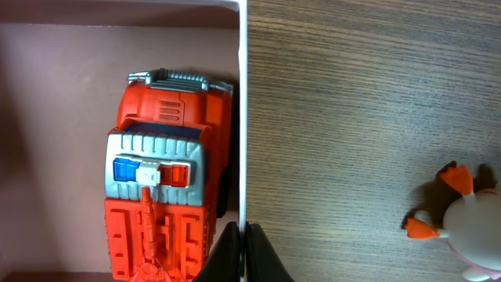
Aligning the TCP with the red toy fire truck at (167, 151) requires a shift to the left.
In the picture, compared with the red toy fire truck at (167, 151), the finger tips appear lower.
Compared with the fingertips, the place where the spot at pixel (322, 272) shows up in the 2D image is lower.
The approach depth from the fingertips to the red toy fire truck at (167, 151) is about 2 cm.
